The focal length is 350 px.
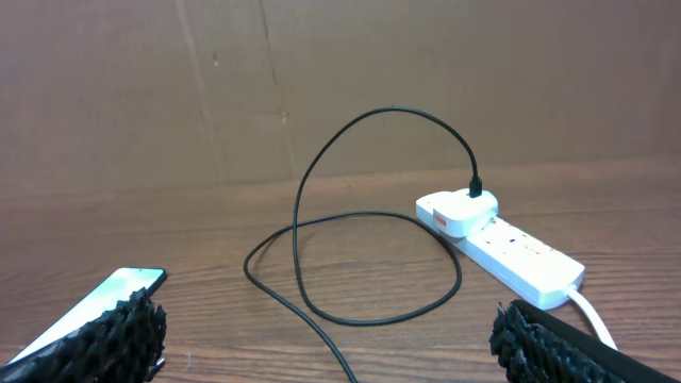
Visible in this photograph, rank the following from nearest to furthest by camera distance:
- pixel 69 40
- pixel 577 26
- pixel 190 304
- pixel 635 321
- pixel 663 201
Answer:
pixel 635 321, pixel 190 304, pixel 663 201, pixel 577 26, pixel 69 40

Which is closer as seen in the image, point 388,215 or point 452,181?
point 388,215

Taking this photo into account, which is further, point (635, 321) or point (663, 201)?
point (663, 201)

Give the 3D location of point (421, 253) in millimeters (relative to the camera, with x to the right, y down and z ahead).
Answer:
(99, 74, 404)

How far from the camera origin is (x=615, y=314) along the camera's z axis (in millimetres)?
293

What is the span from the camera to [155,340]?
9.0 centimetres

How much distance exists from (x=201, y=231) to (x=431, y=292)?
34.8 centimetres

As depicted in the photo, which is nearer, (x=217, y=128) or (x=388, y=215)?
(x=388, y=215)

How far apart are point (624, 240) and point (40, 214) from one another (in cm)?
93.0

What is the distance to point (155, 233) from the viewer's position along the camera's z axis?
0.530m

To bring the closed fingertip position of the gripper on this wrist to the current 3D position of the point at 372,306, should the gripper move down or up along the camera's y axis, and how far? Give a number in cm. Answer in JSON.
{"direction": "down", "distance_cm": 8.0}

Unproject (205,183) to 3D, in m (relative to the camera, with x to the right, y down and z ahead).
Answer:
(-0.260, -0.013, 0.683)

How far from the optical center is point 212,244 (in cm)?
48.4

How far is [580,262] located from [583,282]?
0.034 metres

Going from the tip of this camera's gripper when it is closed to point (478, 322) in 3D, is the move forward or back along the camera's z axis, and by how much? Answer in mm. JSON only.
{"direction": "forward", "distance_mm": 211}

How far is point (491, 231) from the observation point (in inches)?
14.95

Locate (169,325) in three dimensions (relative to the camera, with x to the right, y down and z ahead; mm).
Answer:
(-172, 139, 353)

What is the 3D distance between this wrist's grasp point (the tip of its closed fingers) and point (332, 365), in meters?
0.223

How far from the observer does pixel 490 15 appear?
0.505m

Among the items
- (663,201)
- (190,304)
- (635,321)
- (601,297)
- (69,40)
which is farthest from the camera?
(69,40)

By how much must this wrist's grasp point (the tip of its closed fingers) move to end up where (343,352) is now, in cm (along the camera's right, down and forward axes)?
(0.5, 10.6, 20.3)

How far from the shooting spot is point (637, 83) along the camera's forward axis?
520 mm

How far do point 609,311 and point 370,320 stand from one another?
20.7cm

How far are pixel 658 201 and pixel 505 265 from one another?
0.275 metres

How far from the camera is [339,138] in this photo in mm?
612

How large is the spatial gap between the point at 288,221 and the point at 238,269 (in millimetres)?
115

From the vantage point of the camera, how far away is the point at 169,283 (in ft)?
1.356
